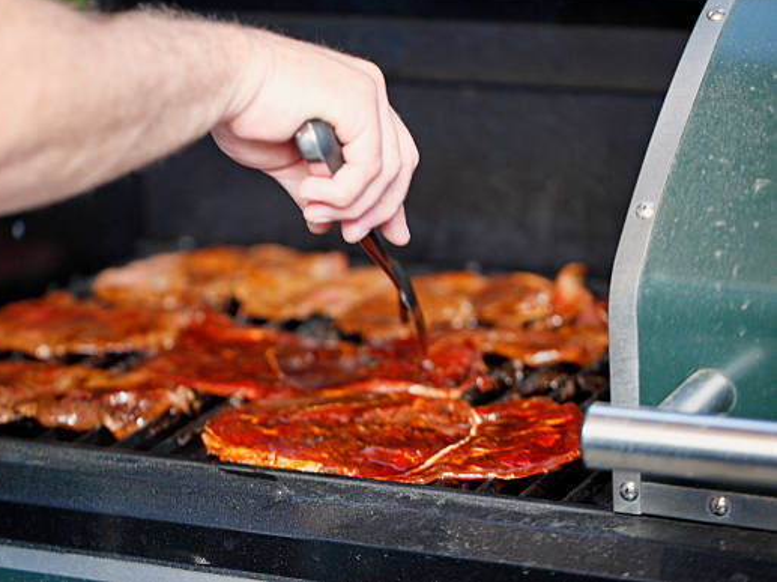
[request] What's the biggest dimension of the marinated meat located at (x=399, y=435)?
[reply] Somewhere around 0.230 m.
[request] What distance separates the marinated meat located at (x=399, y=435) from the camera?
[reply] Roughly 1.082 m.
